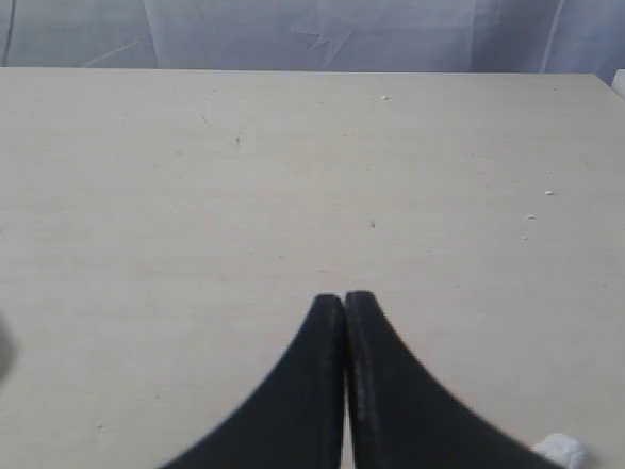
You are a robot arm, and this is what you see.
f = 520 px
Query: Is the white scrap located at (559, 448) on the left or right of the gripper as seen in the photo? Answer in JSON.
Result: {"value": "right"}
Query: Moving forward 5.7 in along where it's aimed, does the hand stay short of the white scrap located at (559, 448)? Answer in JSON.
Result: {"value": false}
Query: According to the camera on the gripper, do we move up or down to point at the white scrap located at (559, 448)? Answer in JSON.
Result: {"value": "down"}
